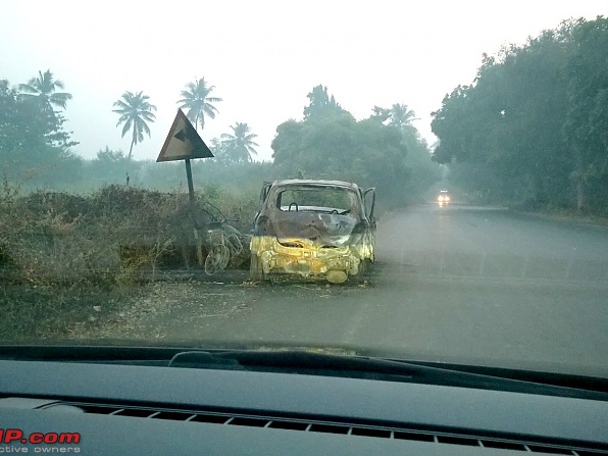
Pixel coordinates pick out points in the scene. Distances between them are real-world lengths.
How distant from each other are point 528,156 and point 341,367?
3909 cm

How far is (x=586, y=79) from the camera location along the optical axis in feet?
87.7

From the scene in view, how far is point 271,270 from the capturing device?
33.9 feet

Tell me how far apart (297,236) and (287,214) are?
0.48 meters

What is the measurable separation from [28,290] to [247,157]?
1494 inches

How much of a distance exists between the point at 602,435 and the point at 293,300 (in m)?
6.83

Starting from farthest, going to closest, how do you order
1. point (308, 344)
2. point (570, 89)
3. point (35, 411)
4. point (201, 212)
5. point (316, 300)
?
point (570, 89)
point (201, 212)
point (316, 300)
point (308, 344)
point (35, 411)

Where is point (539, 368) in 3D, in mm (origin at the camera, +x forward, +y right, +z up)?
(3400, 1191, -713)

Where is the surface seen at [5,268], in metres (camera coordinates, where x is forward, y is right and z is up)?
(8.20, -3.68, -0.50)

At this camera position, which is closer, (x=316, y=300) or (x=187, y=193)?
(x=316, y=300)

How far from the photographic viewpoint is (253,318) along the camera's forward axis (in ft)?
26.0

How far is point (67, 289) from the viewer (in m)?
8.44

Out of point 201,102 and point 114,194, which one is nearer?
point 114,194

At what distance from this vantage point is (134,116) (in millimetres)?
32035

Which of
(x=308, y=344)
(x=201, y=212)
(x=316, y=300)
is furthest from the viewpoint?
(x=201, y=212)

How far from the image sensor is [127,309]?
864 centimetres

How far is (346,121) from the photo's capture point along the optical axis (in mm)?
44590

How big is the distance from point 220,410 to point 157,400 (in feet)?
1.03

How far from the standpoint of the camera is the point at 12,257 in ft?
27.2

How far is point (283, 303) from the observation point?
905cm

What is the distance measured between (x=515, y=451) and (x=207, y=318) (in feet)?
19.5

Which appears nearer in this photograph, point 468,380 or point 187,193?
point 468,380

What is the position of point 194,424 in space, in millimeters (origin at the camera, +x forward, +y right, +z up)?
(2619, -431, -773)
